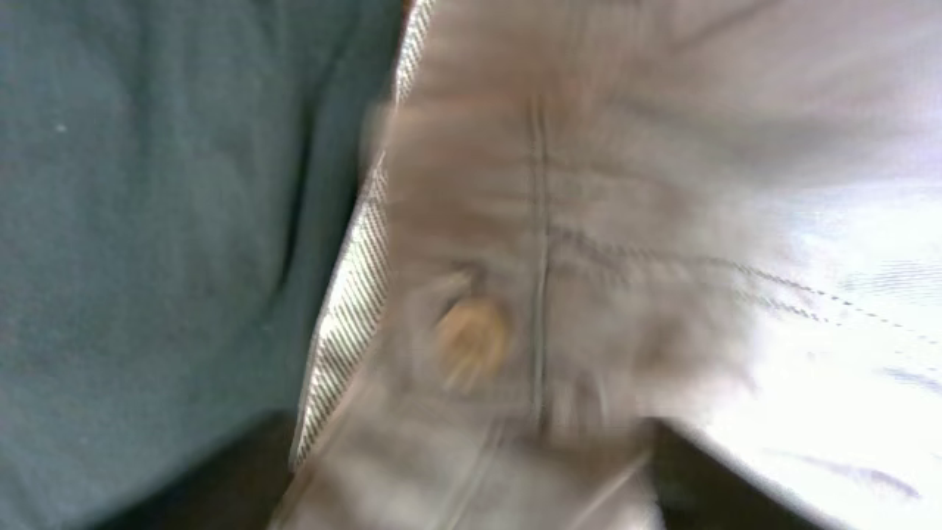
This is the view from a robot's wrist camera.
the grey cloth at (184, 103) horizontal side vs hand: Left
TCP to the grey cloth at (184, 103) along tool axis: 0.095 meters
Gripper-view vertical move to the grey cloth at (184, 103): Up
